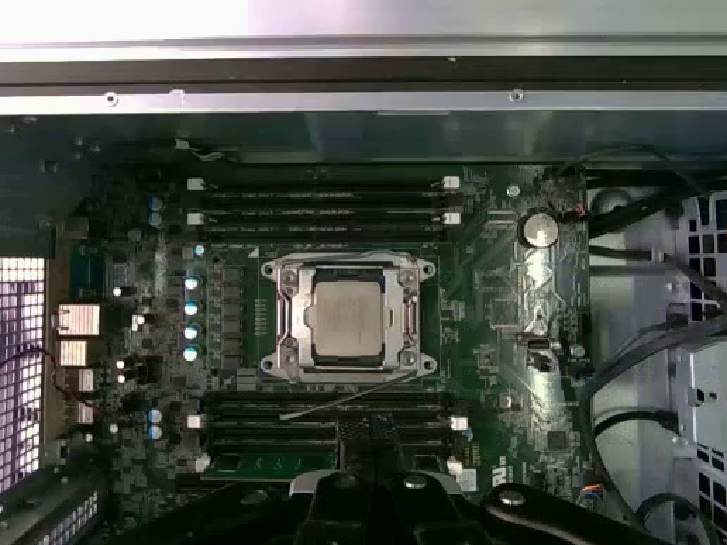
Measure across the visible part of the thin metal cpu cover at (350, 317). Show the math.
True span: about 8.2 cm
Opposite edges: (276, 317), (419, 317)
Span in the image = 419 - 276 = 143 px
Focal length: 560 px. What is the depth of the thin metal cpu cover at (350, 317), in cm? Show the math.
Depth = focal length * true span / span in the image = 560 * 8.2 / 143 = 32.1 cm
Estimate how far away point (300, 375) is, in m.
0.325
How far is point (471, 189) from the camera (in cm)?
32.9
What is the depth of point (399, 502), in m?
0.107
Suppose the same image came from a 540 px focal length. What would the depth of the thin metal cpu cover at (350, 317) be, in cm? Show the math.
Depth = focal length * true span / span in the image = 540 * 8.2 / 143 = 31.0 cm
